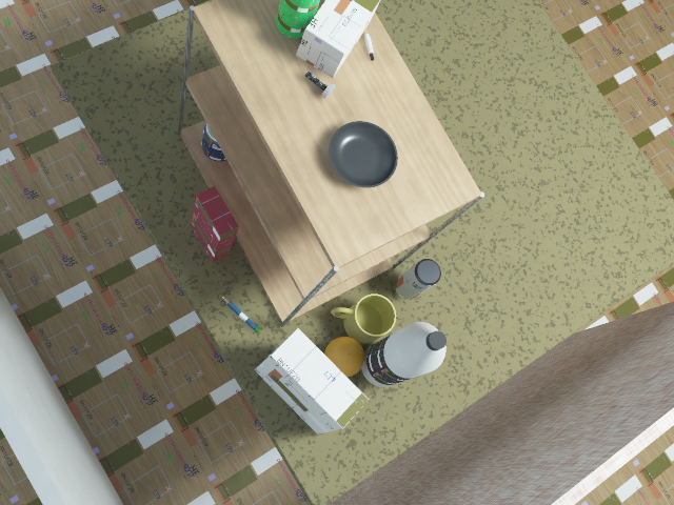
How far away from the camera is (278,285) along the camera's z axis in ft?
5.000

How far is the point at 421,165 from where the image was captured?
1167 mm

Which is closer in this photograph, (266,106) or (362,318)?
(266,106)

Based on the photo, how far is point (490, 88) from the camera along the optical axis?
5.826 feet

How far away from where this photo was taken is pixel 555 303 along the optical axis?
5.480ft

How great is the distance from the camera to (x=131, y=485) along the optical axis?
209.6cm

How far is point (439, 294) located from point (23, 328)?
118.5cm

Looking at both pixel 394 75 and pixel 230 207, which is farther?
pixel 230 207

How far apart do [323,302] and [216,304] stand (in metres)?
0.209

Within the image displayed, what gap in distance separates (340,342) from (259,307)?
175 millimetres

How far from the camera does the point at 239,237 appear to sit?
5.024ft

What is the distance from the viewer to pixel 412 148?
1171 mm

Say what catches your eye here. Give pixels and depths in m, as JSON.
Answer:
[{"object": "can", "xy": [418, 279], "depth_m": 1.469}, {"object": "box", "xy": [213, 224], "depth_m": 1.355}, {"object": "bowl", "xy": [363, 154], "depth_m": 1.145}, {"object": "mug", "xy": [369, 317], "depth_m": 1.560}]

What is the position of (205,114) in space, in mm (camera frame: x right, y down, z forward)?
(-226, -239, 1346)

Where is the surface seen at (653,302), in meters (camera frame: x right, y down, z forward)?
(1.064, 0.168, 2.624)

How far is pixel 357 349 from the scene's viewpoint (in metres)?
1.472

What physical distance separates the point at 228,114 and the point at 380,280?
471mm

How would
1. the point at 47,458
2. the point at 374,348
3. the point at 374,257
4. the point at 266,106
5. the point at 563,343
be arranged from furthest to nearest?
the point at 563,343 > the point at 374,348 > the point at 374,257 > the point at 266,106 > the point at 47,458
